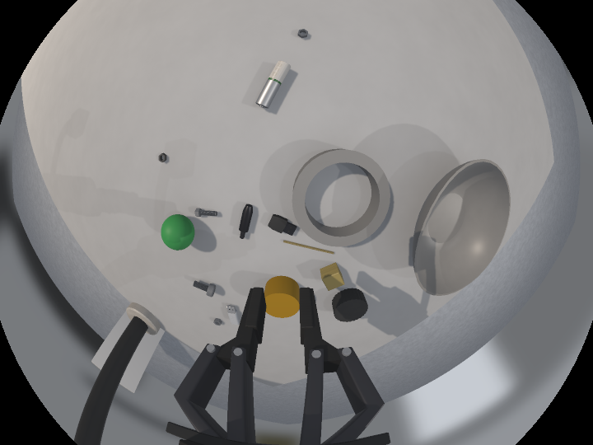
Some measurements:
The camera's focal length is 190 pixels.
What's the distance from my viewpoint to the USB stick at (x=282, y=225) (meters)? 0.211 meters, roughly.
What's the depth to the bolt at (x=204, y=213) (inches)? 8.1 inches.
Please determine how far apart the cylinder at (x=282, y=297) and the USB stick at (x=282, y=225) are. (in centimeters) Just about 8.6 centimeters.
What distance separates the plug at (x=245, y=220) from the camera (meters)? Roughly 0.205 meters from the viewpoint.
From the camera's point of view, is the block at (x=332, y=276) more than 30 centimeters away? No
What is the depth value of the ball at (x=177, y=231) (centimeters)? About 18.3 centimeters from the camera.
